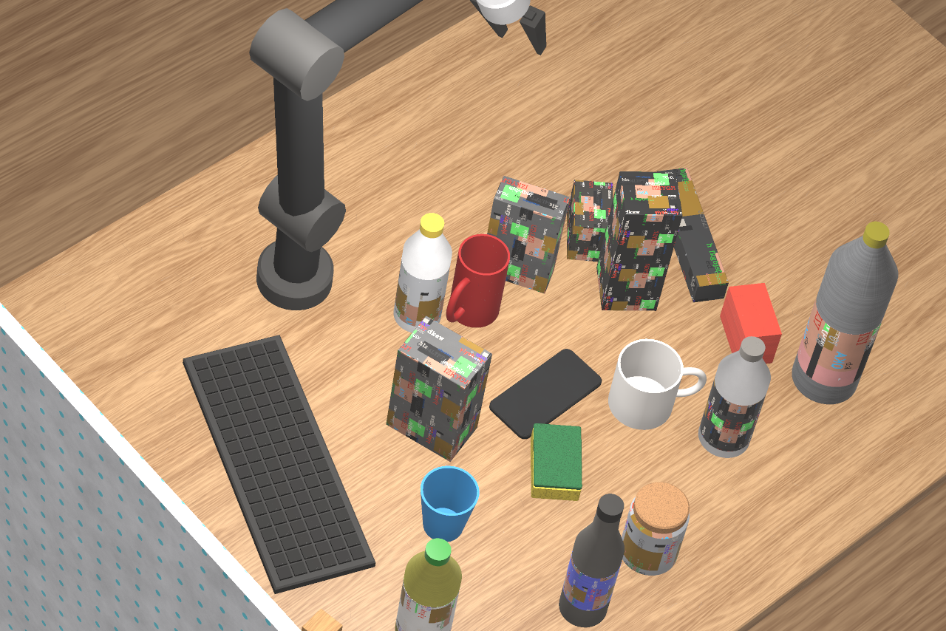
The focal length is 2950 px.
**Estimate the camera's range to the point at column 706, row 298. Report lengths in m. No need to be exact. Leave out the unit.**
3.9

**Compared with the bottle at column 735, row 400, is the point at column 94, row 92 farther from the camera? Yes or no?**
Yes

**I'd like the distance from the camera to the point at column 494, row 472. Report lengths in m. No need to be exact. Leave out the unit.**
3.7

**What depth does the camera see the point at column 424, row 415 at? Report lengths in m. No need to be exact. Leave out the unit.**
3.7

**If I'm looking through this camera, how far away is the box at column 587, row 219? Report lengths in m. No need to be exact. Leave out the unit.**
3.9

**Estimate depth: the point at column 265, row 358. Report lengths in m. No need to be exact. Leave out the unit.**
3.8

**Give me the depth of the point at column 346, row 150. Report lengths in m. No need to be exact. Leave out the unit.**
4.0

